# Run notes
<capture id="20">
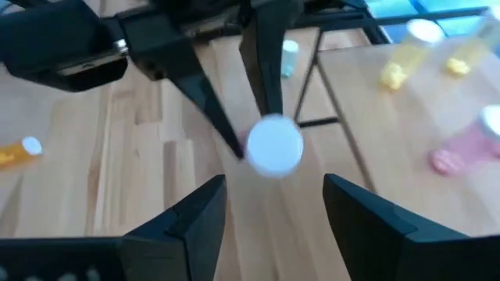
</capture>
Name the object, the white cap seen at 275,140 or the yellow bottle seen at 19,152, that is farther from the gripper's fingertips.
the yellow bottle
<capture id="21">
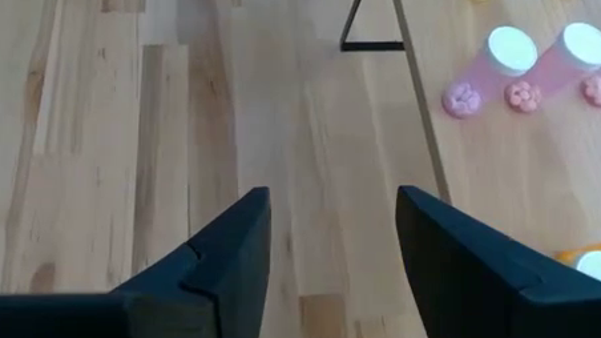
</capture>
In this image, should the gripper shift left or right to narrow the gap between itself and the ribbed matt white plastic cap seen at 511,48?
right
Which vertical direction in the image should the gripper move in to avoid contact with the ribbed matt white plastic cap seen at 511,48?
down
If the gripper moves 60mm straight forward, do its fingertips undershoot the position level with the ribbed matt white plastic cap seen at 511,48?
yes
